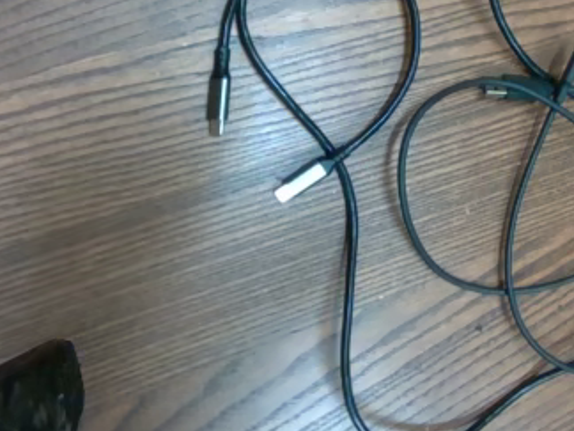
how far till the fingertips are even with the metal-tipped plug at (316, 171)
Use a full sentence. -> The forward offset of the metal-tipped plug at (316, 171) from the gripper's fingertips along the tool axis is 19.7 cm.
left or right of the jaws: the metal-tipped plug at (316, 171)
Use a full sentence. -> Relative to my fingers, the metal-tipped plug at (316, 171) is on my left.
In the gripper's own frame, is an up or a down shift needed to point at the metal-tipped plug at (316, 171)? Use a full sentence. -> For pointing at the metal-tipped plug at (316, 171), the required vertical shift in the end effector's frame is down.
